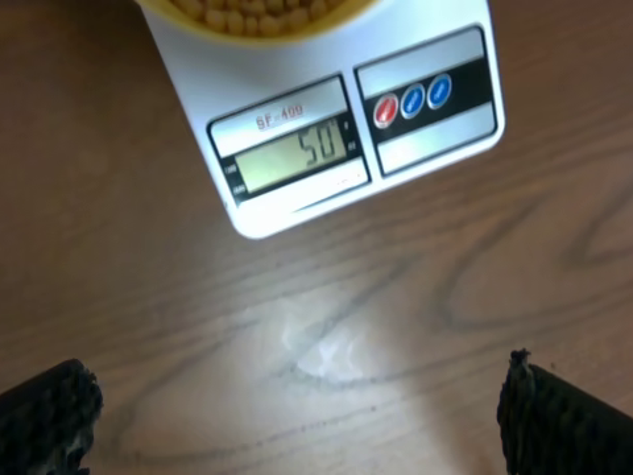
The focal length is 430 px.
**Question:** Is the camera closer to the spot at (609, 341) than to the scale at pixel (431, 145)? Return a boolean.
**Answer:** False

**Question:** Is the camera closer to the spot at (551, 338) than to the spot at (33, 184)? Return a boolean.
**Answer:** False

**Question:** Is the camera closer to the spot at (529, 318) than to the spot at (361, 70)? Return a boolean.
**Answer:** False

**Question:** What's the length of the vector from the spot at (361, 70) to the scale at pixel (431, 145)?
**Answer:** About 5.3 cm.

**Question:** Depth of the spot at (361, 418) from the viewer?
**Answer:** Somewhere near 26.7 cm.

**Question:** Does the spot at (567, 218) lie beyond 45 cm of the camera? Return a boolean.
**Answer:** False

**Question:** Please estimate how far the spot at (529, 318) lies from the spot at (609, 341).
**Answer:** About 6.7 cm.

